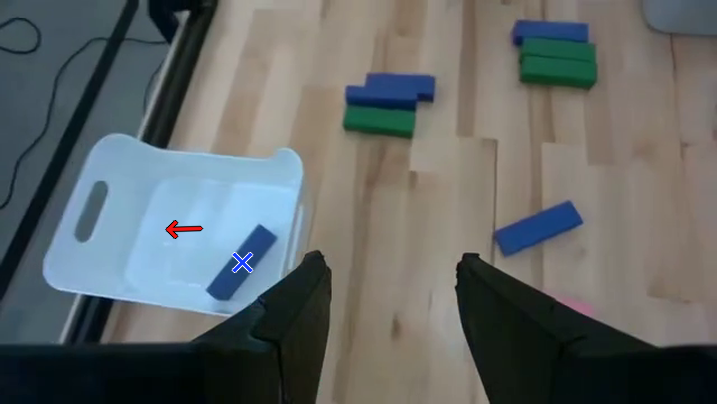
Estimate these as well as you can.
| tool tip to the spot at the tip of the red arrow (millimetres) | 332 |
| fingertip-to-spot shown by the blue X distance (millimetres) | 252 |
